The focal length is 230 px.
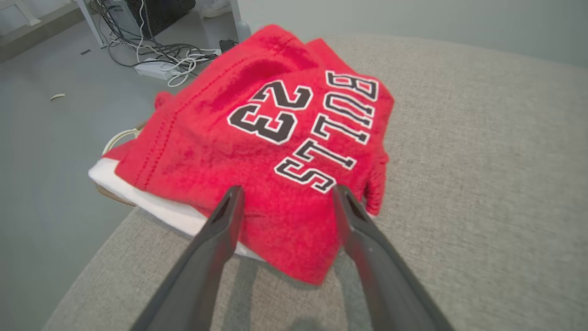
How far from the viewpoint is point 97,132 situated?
32.21 inches

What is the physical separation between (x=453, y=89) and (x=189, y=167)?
21.3 cm

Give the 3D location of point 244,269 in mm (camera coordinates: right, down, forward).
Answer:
(-26, 59, 123)

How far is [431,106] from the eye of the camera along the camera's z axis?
179mm

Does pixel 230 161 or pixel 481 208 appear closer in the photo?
pixel 230 161

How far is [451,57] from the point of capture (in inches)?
8.98

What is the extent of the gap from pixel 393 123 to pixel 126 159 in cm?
17.2

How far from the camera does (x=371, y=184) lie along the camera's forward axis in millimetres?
102

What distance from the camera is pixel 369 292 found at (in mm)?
68

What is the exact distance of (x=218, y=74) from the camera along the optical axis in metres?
0.112

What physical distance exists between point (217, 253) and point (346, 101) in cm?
7.9

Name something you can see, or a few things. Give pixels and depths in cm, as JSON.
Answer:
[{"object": "grey floor", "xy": [50, 137], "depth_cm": 82.6}, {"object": "power strip", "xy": [156, 68], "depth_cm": 101.4}, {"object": "garment", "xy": [276, 137], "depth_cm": 9.9}]

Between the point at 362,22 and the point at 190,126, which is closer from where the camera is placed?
the point at 190,126

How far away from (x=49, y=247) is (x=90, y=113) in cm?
57.9

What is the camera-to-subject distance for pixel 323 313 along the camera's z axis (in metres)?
0.106

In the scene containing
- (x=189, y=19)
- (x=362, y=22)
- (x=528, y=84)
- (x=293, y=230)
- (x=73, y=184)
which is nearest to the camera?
(x=293, y=230)

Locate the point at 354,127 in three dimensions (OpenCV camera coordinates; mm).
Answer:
(27, -14, 98)

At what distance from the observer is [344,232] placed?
8.6 centimetres
